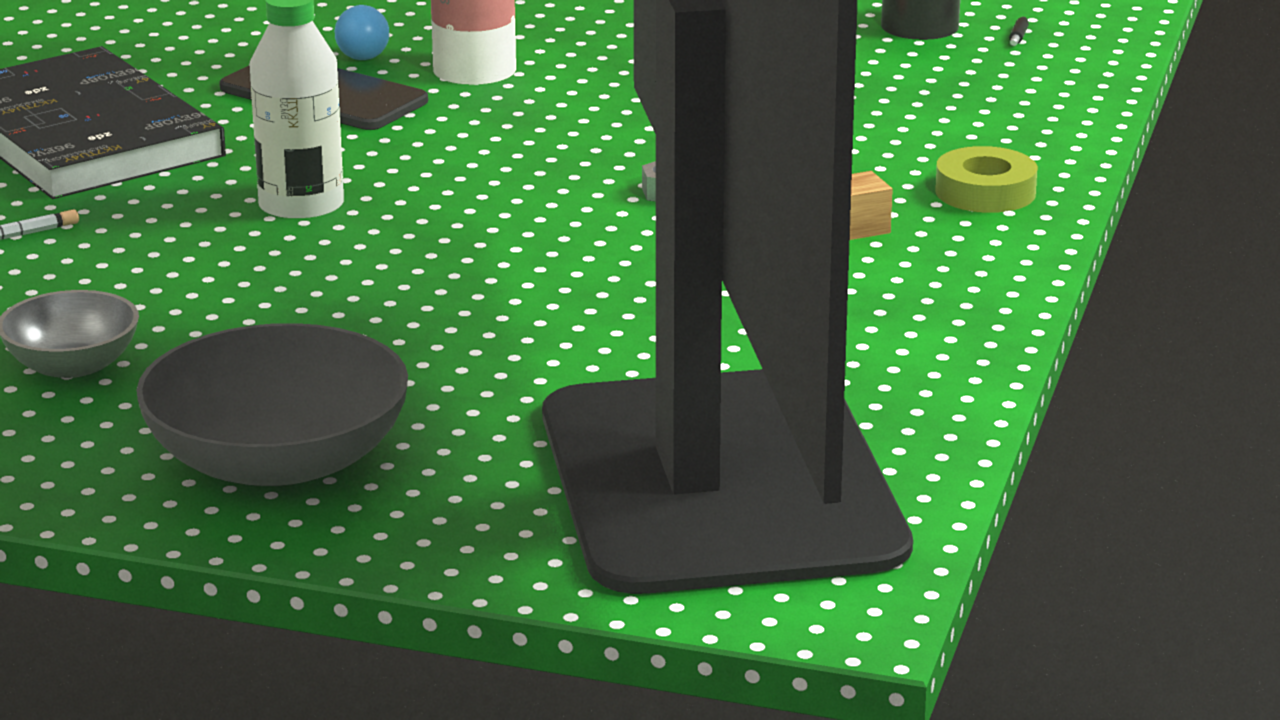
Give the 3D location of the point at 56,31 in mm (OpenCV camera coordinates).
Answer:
(-438, -246, 2220)

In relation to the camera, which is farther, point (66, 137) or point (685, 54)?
point (66, 137)

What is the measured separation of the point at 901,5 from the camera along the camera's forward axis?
7.201 feet

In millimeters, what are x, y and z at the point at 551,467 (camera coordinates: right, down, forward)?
(-48, 59, 1615)

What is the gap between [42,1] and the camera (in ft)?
7.477

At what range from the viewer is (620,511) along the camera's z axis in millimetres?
1552

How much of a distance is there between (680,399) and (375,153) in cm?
53.3

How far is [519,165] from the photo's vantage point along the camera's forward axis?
1.990 meters

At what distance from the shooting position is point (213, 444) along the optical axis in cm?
154.7

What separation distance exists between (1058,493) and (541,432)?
1.934 metres

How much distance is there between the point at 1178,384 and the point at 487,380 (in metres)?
2.184

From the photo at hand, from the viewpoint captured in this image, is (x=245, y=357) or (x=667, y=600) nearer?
(x=667, y=600)

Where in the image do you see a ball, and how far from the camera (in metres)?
(361,32), 2.141 metres

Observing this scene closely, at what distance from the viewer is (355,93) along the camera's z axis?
208.5 centimetres

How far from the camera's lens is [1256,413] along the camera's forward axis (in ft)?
12.078

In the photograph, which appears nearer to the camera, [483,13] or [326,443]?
[326,443]

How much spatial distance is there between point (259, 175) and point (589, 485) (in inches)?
17.50

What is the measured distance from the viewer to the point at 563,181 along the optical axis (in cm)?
196.6
